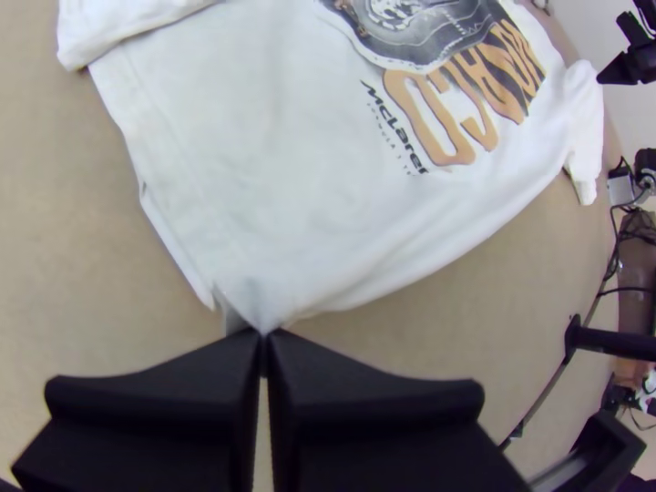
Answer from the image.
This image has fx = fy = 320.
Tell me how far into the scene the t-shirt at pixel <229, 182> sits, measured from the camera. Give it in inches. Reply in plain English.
The distance from the camera to the t-shirt at pixel <229, 182> is 6.8 inches.
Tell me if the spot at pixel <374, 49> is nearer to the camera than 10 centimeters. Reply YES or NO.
NO
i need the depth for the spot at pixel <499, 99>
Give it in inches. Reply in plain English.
The distance from the camera to the spot at pixel <499, 99> is 10.7 inches.
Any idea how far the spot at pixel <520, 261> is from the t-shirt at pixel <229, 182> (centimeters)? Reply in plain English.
A string stretched from the spot at pixel <520, 261> to the t-shirt at pixel <229, 182> would measure 27.0 centimeters.
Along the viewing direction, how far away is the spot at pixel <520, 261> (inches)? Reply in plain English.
The spot at pixel <520, 261> sits 10.5 inches from the camera.
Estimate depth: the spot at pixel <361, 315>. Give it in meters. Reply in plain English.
The spot at pixel <361, 315> is at a depth of 0.202 meters.
